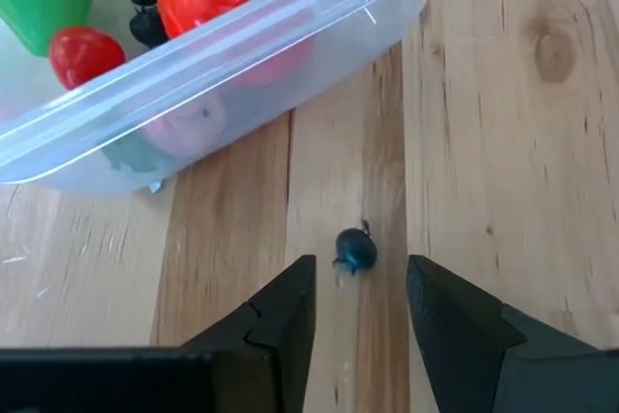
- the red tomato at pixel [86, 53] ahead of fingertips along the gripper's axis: 5.2cm.
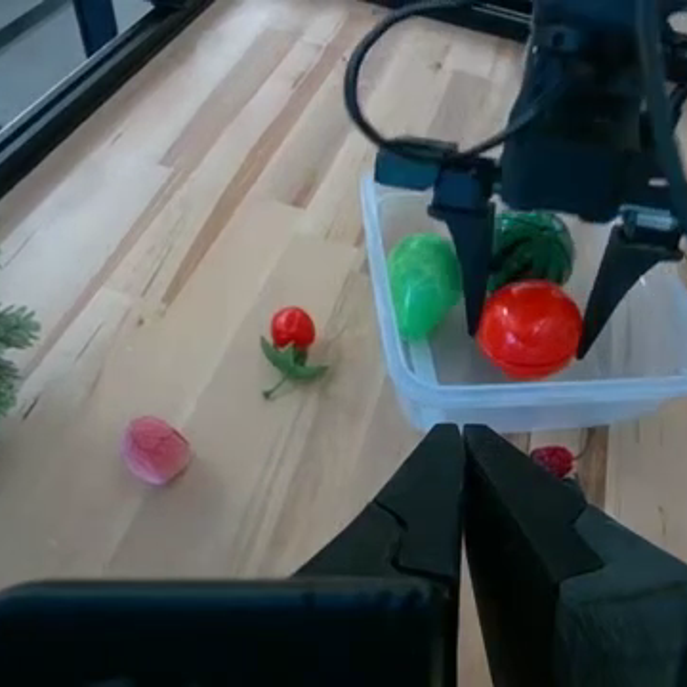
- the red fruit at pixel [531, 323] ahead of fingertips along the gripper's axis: 22.1cm.
